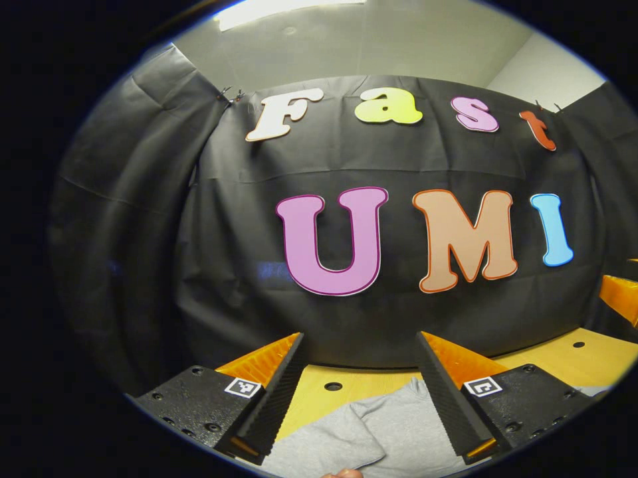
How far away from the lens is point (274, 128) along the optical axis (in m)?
0.747

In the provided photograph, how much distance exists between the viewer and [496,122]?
1.688 feet

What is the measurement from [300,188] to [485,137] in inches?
28.27

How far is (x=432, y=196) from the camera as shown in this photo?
52.9 cm

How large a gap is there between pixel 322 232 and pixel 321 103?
0.642 metres

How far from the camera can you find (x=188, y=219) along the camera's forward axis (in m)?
0.688

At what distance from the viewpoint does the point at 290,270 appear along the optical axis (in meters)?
0.616

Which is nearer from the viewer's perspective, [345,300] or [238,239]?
[345,300]

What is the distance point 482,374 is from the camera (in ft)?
0.197

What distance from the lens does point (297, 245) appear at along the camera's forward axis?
0.620 m

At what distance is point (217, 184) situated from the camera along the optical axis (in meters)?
0.709

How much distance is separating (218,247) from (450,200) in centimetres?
75.0

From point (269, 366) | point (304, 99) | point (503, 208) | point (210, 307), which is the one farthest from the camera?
point (304, 99)

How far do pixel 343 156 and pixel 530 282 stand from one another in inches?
29.80

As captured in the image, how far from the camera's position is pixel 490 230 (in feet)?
1.507

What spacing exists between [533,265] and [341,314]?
24.13 inches

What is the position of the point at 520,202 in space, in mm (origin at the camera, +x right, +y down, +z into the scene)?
(627, -142, 439)

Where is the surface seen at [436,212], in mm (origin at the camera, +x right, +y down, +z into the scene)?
(320, -85, 518)

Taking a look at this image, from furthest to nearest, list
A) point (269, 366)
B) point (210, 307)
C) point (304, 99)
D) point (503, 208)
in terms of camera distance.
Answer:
1. point (304, 99)
2. point (210, 307)
3. point (503, 208)
4. point (269, 366)

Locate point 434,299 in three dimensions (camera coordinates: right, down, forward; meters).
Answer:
(0.302, 0.188, 0.488)

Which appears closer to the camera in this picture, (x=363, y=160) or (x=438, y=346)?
(x=438, y=346)

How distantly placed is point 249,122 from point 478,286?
1121 mm

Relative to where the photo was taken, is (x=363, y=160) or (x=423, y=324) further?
(x=363, y=160)
